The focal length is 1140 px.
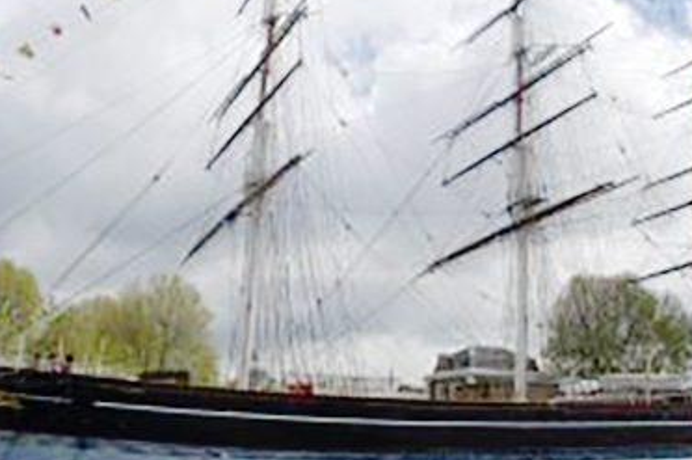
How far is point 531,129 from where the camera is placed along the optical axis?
50.6 meters

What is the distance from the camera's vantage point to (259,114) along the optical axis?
42.9 meters

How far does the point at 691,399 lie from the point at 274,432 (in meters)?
23.1

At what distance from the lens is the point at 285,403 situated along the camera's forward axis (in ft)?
124

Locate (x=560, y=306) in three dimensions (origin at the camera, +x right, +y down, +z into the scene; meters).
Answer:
(13.33, 4.73, 70.65)

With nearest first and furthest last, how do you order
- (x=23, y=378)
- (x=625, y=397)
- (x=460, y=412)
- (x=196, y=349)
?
(x=23, y=378) < (x=460, y=412) < (x=625, y=397) < (x=196, y=349)

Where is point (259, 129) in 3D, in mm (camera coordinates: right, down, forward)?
(-3262, -3793, 43007)

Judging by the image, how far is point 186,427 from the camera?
119ft

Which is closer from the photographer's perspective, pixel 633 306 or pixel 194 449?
pixel 194 449

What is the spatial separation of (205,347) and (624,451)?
77.7 feet

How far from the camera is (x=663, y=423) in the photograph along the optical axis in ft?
156

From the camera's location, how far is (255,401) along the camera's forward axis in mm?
37265

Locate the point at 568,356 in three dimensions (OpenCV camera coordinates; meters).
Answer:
(13.28, 7.55, 68.07)

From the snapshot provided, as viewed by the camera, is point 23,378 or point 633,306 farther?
point 633,306

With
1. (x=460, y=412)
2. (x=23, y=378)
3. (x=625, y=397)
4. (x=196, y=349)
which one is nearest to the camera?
(x=23, y=378)

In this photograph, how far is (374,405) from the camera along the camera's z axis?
39262 millimetres

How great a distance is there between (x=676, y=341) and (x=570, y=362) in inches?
284

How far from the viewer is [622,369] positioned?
67988 mm

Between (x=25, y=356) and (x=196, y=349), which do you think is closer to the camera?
(x=25, y=356)

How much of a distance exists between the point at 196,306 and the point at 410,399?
2298cm

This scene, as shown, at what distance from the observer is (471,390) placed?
165ft

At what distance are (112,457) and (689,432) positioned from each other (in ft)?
85.0

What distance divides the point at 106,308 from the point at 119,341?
2547 mm
